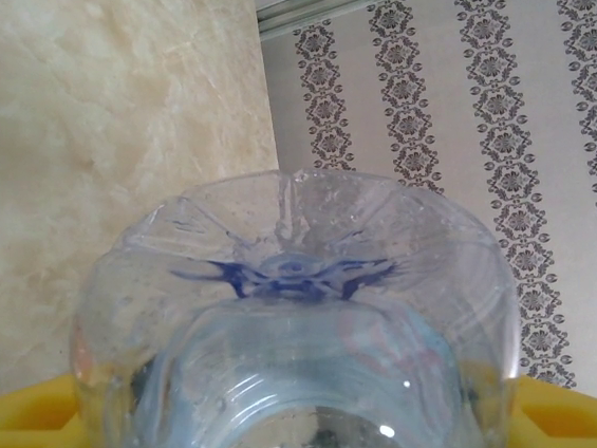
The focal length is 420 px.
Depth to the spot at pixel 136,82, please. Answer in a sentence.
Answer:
The spot at pixel 136,82 sits 362 millimetres from the camera.
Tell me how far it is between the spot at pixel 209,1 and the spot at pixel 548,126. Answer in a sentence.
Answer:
A string stretched from the spot at pixel 209,1 to the spot at pixel 548,126 would measure 504 millimetres.
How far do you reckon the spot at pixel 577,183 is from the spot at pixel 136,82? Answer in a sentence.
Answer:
The 3D distance between the spot at pixel 577,183 and the spot at pixel 136,82 comes to 590 millimetres.
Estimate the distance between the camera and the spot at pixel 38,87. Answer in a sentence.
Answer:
Along the camera's viewing axis, the spot at pixel 38,87 is 267 millimetres out.
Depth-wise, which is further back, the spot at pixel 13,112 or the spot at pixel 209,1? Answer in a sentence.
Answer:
Between the spot at pixel 209,1 and the spot at pixel 13,112, the one that lies farther from the camera is the spot at pixel 209,1.
